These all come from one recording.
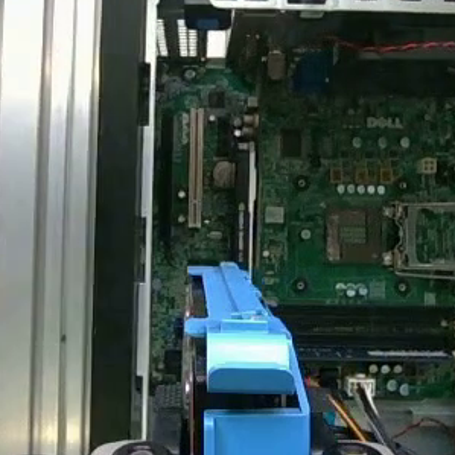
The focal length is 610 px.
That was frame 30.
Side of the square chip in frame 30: right.
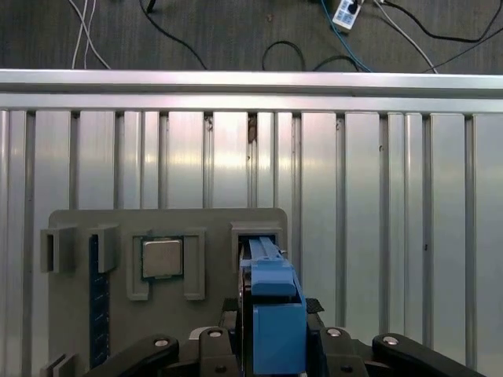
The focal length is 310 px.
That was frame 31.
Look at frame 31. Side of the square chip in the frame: left.
